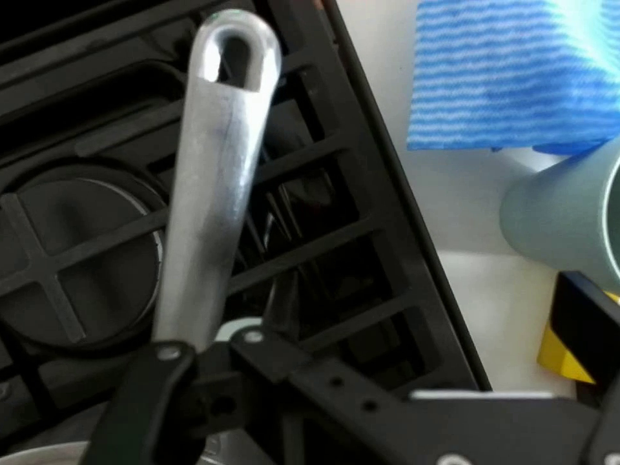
### What's the as-the-crow-flies distance from pixel (264, 121) to pixel (200, 166), in cm?
approx 2.8 centimetres

### Report the depth value at pixel (322, 69). Give it in cm.
Depth: 27.3 centimetres.

### So how much further back is pixel (551, 36) than pixel (200, 166), then, in cm?
Pixel (551, 36) is 6.3 centimetres farther back.

### At what distance from the camera does pixel (449, 54) appear, in cm?
Its depth is about 25.8 centimetres.

### farther from camera: pixel (264, 121) than pixel (129, 258)?
No

### How far does pixel (314, 144) lie from the point of view of this shot, in cm?
I'd say 27.7 centimetres.

